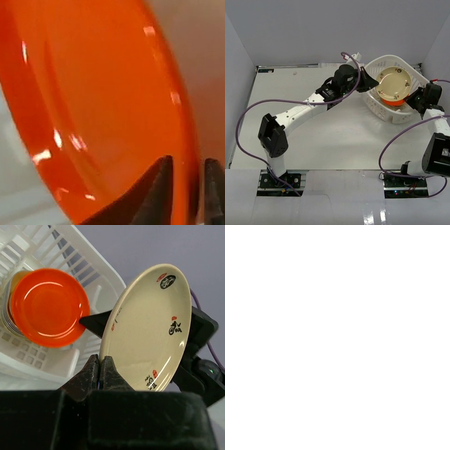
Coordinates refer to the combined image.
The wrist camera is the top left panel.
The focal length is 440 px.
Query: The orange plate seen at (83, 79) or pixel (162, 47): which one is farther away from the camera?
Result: The farther one is the orange plate seen at (83, 79).
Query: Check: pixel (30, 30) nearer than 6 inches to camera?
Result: no
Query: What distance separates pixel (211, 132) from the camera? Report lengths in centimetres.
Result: It's roughly 20.4 centimetres from the lens.
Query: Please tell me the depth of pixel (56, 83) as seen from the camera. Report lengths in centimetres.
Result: About 23.7 centimetres from the camera.
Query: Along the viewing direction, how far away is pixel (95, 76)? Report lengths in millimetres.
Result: About 202 millimetres from the camera.
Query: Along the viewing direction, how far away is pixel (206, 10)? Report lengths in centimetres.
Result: Pixel (206, 10) sits about 21.4 centimetres away.
